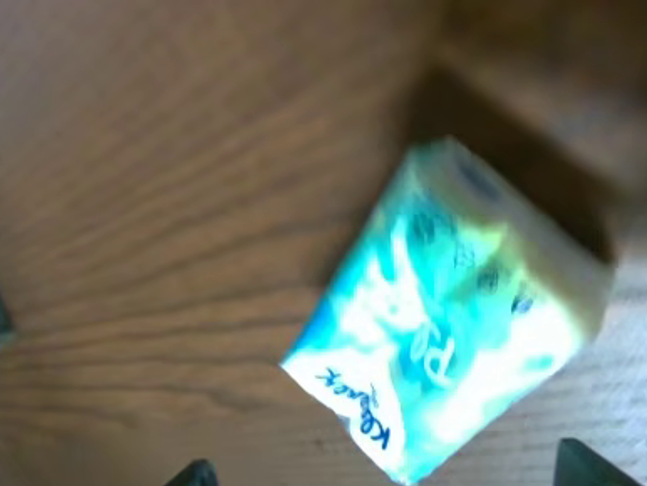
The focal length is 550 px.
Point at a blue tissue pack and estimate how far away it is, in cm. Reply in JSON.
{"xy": [443, 310], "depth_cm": 10.8}
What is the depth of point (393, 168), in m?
0.14
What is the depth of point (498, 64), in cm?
11.5
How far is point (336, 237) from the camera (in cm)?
15.7
